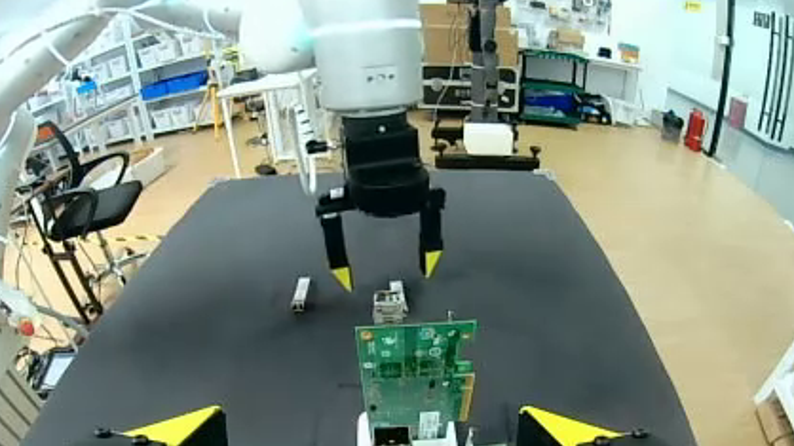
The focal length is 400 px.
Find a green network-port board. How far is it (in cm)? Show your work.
Pixel: (418, 386)
Edge pixels: (360, 385), (474, 377)
Size in pixels = √((474 − 360)² + (385 − 377)²) = 114 px
Real size ≈ 6.9 cm
Depth = focal length × real size ÷ size in pixels = 400 × 6.9 ÷ 114 = 24.2 cm
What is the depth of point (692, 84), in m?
3.089
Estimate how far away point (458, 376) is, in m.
0.232
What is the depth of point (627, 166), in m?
2.627
